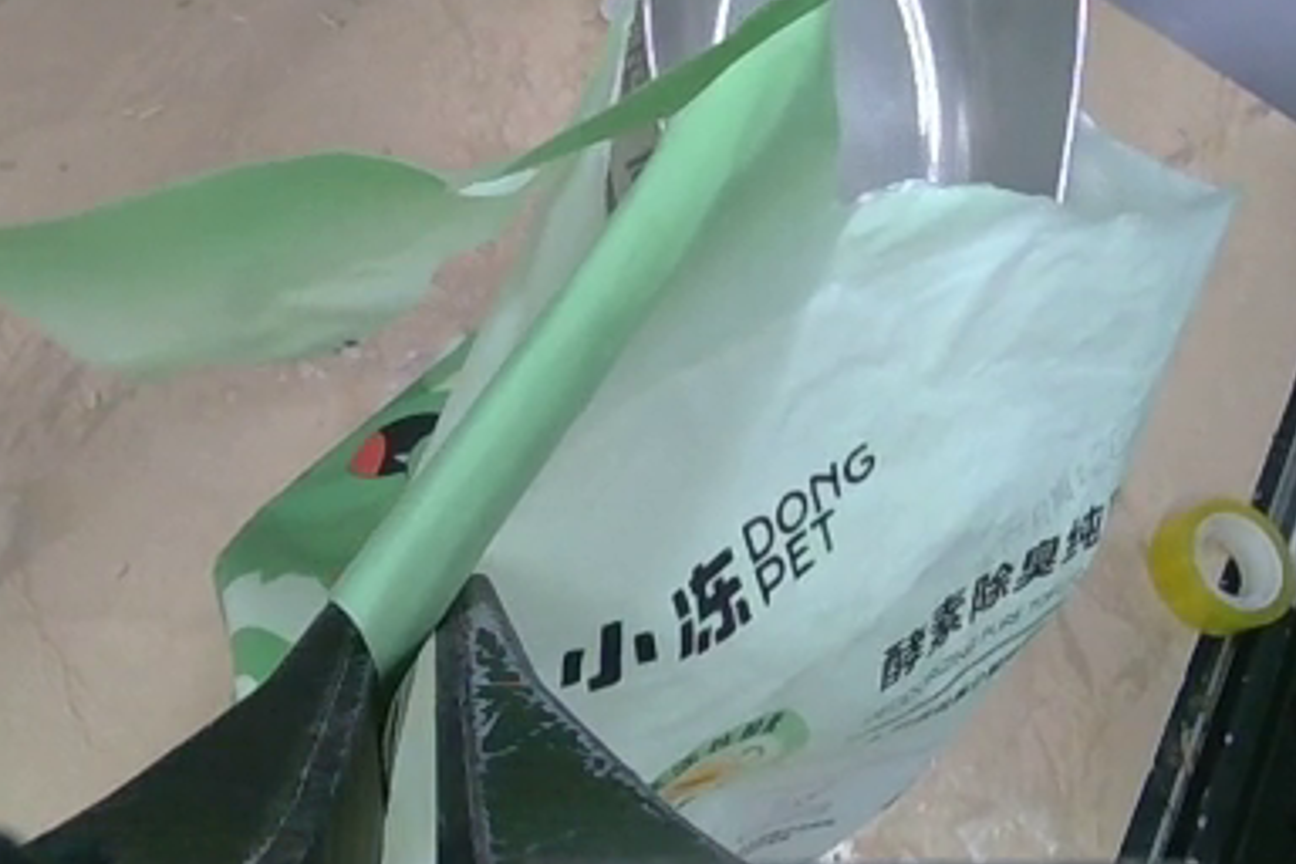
Which direction, right or left, would you tug the tape roll to get it nearer the middle of the image?
(A) left
(B) right
(A) left
When the tape roll is dragged toward the photo's centre, which side of it trails, left or right?
(A) left
(B) right
(B) right
